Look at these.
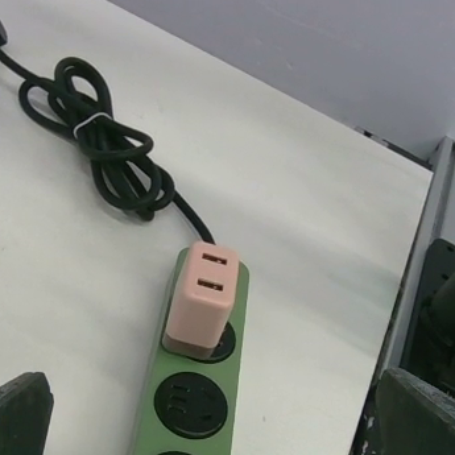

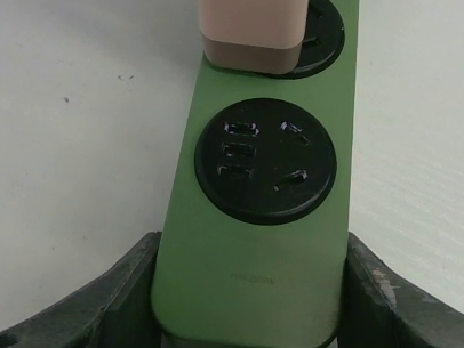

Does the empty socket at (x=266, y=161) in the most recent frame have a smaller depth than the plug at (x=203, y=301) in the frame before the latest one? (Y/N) Y
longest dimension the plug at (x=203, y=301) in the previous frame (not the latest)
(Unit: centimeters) ~5.7cm
